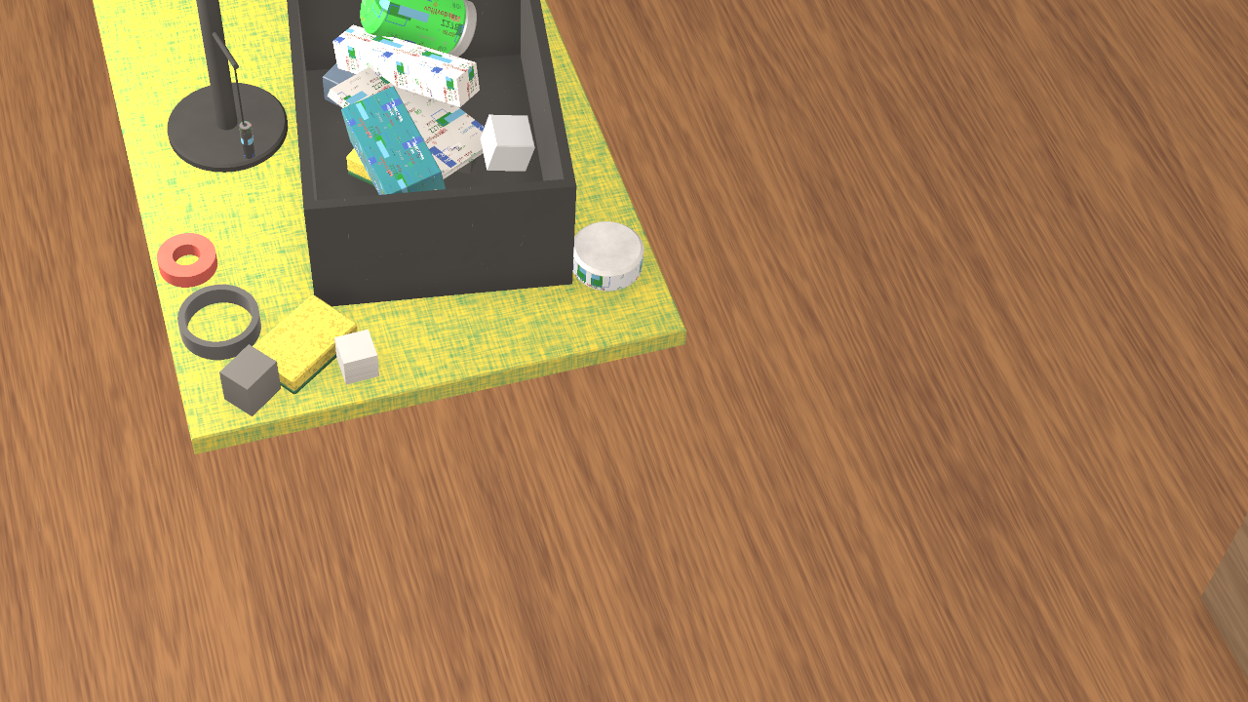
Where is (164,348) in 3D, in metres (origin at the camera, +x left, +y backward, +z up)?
(0.800, -3.382, 0.004)

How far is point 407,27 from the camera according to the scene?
231.9 cm

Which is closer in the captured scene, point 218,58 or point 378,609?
point 218,58

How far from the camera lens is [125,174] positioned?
11.895ft

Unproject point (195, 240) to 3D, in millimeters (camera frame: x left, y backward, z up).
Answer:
(502, -2276, 130)

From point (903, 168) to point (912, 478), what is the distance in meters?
0.719

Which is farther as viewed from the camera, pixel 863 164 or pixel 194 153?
pixel 863 164

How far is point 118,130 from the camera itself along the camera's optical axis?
3693 millimetres

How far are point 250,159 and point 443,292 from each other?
313 mm

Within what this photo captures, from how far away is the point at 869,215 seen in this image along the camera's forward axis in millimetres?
3651

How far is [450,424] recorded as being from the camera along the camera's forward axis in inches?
130.40

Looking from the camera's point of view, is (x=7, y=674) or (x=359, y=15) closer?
(x=359, y=15)

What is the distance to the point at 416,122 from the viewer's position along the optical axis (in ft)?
7.507

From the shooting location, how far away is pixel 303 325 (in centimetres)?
219.8

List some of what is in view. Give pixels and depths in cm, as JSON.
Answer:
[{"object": "box", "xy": [408, 65], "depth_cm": 228.5}]

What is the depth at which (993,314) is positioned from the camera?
3.519 meters

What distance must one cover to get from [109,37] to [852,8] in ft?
6.243

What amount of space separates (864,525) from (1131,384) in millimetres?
586
